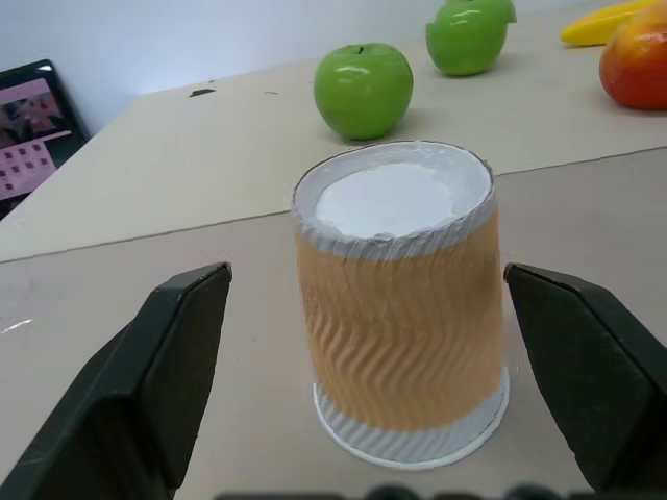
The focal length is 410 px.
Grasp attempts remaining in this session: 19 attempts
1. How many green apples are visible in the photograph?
There are two green apples visible.
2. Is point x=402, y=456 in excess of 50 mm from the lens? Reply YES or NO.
YES
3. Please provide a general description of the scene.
A tan and white cylindrical object with a wavy, ridged side stands on a pale surface between two dark gripper fingers. Behind it are green apples, a red and yellow fruit and a yellow object, some of them only partly in view. A dark-framed device with a pinkish display is visible at the left edge.
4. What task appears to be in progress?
The gripper appears to be positioned to grasp the tan and white cylindrical object.
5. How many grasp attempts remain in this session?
There are 19 attempts remaining in this session.
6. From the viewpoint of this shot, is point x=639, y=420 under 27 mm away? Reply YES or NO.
NO
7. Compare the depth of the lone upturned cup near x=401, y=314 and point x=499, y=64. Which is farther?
Point x=499, y=64, by depth.
